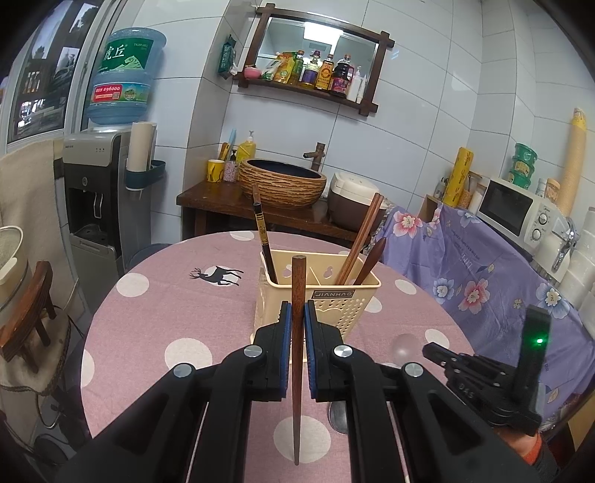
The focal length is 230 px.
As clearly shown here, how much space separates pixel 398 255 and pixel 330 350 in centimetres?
88.4

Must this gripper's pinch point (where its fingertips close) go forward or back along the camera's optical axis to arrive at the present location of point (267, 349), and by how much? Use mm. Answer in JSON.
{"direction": "back", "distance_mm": 50}

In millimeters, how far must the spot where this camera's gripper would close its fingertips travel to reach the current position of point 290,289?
98

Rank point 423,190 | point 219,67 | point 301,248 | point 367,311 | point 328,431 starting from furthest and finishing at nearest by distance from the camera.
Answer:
point 423,190 > point 219,67 > point 301,248 > point 367,311 > point 328,431

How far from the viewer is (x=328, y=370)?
71mm

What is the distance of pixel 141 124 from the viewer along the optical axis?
0.52 m

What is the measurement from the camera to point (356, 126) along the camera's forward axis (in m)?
1.10

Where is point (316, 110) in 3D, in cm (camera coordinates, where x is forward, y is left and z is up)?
(106.1, -9.9, 74.7)

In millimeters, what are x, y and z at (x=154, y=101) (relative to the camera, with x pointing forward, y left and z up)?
(653, 594, 614)

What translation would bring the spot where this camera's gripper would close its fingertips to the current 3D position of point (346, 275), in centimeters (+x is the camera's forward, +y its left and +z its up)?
(19.0, -7.0, -0.2)

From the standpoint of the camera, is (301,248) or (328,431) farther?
(301,248)

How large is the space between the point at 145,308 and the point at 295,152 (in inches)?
42.90

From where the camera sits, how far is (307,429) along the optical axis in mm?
223

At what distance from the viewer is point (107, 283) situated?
0.71 meters

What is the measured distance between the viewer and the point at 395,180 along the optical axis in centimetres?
124.9

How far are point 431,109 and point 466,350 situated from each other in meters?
1.32

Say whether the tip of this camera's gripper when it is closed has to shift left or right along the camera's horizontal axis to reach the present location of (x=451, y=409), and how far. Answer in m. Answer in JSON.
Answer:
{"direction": "right", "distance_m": 0.045}

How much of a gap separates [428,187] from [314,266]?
132.6 cm

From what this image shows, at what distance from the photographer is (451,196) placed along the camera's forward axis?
41.74 inches

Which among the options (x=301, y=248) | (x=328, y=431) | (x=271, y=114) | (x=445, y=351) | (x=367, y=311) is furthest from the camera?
(x=271, y=114)

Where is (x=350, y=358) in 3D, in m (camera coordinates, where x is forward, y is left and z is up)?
(0.072, -0.018, -0.038)

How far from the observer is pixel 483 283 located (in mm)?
698

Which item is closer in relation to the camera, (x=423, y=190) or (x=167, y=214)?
(x=167, y=214)

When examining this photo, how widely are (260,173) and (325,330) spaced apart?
2.656 feet

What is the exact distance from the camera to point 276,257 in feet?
0.94

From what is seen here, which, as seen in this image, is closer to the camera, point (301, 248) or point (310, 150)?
point (301, 248)

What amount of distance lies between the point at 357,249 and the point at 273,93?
3.630 ft
